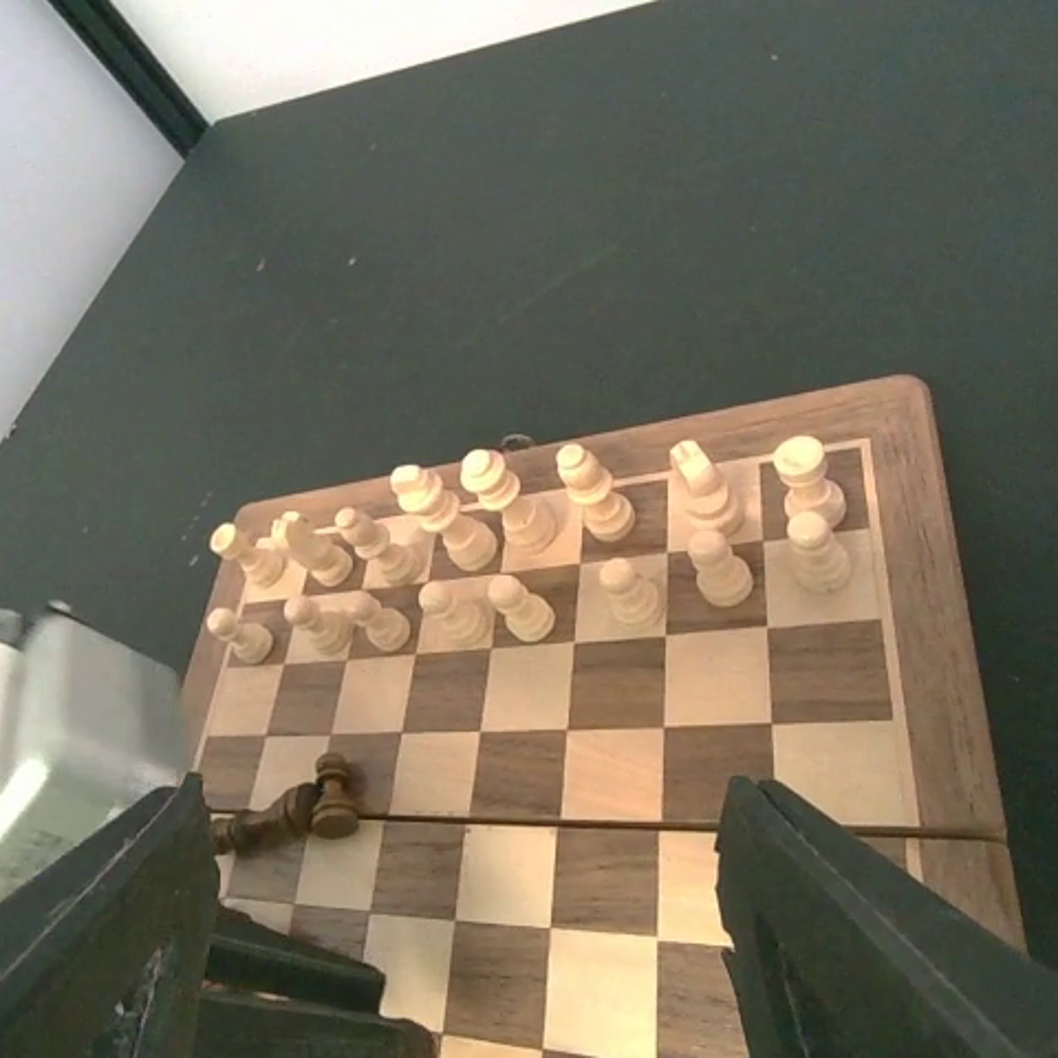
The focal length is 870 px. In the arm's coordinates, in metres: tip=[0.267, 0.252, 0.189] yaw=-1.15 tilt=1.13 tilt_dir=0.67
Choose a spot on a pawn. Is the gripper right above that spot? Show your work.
Pawn: pixel (530, 618)
Going straight down, the gripper lands at: (778, 1011)
Gap right in the picture ≈ -0.050 m
Gap up in the picture ≈ 0.113 m
Picture right, in the arm's axes = (cos(yaw), sin(yaw)) = (cos(-1.15), sin(-1.15)) = (0.408, -0.913)
Picture up, in the arm's axes = (-sin(yaw), cos(yaw)) = (0.913, 0.408)
Move = gap right × picture right + gap up × picture up = -0.050 × (0.408, -0.913) + 0.113 × (0.913, 0.408) = (0.083, 0.092) m
Goal = tip + move = (0.267, 0.252) + (0.083, 0.092) = (0.350, 0.344) m
Length of the move = √(0.083² + 0.092²) = 0.124 m
Lined up (within 0.02 m)? 0.124 ≥ 0.02, so no
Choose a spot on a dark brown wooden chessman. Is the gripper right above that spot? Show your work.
Dark brown wooden chessman: pixel (320, 805)
Going straight down, the gripper lands at: (778, 1011)
Gap right in the picture ≈ -0.125 m
Gap up in the picture ≈ 0.061 m
Picture right, in the arm's axes = (cos(yaw), sin(yaw)) = (cos(-1.15), sin(-1.15)) = (0.408, -0.913)
Picture up, in the arm's axes = (-sin(yaw), cos(yaw)) = (0.913, 0.408)
Move = gap right × picture right + gap up × picture up = -0.125 × (0.408, -0.913) + 0.061 × (0.913, 0.408) = (0.005, 0.139) m
Goal = tip + move = (0.267, 0.252) + (0.005, 0.139) = (0.272, 0.391) m
Length of the move = √(0.005² + 0.139²) = 0.139 m
Lined up (within 0.02 m)? 0.139 ≥ 0.02, so no
